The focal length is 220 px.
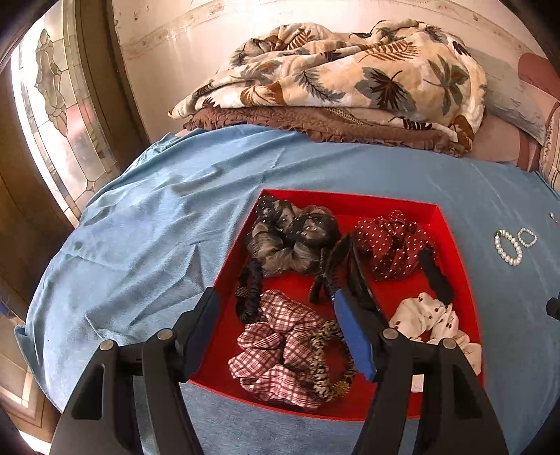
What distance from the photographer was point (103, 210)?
36.4 cm

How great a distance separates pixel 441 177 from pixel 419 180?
0.218ft

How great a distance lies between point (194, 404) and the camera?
126 mm

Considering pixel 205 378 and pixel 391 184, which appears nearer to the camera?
pixel 205 378

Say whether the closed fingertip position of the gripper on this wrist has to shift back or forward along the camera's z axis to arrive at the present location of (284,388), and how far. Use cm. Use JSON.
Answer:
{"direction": "back", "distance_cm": 2.1}

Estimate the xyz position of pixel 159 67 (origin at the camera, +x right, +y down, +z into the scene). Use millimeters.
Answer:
(-572, -800, 673)

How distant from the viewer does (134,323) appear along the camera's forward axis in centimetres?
18.4

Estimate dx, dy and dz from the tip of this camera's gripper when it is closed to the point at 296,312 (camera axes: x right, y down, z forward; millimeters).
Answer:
(13, 22, 22)

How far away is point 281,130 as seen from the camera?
0.48 m

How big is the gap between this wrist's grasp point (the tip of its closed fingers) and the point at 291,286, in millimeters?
77

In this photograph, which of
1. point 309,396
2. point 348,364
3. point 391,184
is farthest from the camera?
point 391,184

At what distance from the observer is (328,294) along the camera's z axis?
0.556ft

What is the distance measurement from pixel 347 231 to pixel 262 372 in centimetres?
18.7

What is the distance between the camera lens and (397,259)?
18.9 cm

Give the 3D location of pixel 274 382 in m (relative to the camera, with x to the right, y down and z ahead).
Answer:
(-0.003, 0.097, 0.117)

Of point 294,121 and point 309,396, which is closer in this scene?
point 309,396

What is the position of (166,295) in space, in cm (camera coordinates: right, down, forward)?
(-12.4, 6.7, 20.9)

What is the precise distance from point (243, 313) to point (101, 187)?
0.98 m

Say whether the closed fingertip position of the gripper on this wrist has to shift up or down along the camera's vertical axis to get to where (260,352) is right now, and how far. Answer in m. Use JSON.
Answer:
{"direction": "down", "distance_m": 0.046}

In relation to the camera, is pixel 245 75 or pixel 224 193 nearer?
pixel 224 193

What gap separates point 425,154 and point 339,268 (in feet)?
1.33

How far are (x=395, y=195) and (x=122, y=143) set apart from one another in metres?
1.11

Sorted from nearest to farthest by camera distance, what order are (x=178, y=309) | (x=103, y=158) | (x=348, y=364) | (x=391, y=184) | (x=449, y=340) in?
1. (x=449, y=340)
2. (x=348, y=364)
3. (x=178, y=309)
4. (x=391, y=184)
5. (x=103, y=158)

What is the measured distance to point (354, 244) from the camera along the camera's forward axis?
0.603ft

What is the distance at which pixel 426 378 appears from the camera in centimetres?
5.2

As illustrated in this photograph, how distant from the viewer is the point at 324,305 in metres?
0.18

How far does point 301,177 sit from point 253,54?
0.58m
